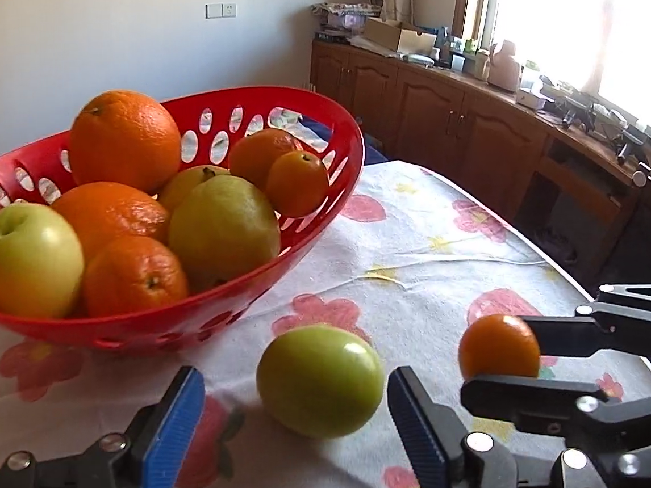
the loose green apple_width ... 5.4 cm.
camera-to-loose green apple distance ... 13.1 cm.
